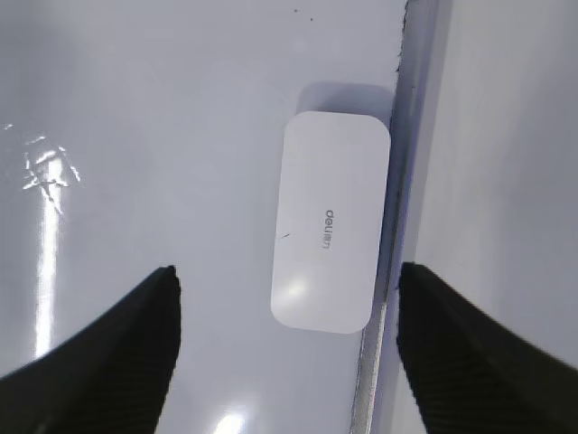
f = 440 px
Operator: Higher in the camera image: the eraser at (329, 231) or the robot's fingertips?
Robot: the eraser at (329, 231)
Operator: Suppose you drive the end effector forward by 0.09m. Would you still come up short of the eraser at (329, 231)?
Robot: yep
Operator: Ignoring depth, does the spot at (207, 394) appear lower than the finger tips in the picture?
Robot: yep
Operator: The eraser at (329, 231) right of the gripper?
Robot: yep
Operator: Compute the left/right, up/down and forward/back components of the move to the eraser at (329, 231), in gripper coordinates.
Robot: right: 0.027m; down: 0.051m; forward: 0.129m
